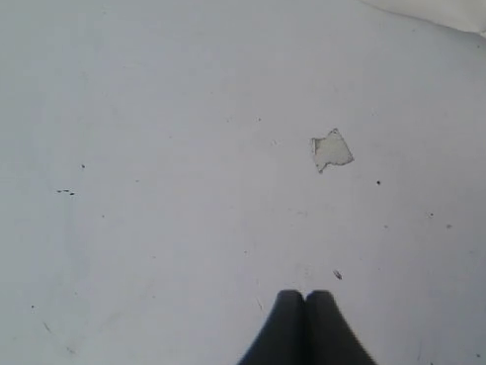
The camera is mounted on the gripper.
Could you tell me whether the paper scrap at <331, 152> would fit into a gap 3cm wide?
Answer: Yes
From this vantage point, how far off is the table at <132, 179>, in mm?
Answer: 253mm
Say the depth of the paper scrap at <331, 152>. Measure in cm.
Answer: 26.0cm
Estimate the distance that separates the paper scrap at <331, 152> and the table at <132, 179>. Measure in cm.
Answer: 10.5cm
